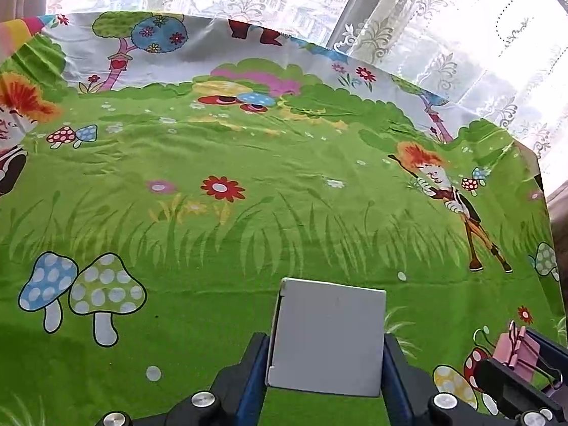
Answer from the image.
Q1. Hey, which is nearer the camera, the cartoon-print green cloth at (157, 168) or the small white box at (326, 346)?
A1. small white box

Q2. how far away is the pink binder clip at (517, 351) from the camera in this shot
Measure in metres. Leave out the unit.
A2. 0.134

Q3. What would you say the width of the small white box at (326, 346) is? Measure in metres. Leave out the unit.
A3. 0.040

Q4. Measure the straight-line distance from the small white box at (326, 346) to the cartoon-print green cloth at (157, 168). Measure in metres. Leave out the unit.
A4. 0.243

